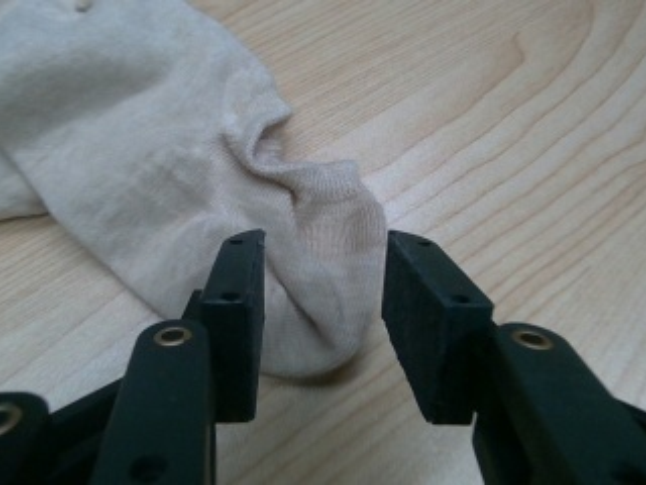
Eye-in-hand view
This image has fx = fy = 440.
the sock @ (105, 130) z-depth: 13 centimetres
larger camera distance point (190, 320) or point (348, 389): point (348, 389)
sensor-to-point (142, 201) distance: 12 centimetres
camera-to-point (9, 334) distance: 11 centimetres
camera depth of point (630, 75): 19 centimetres
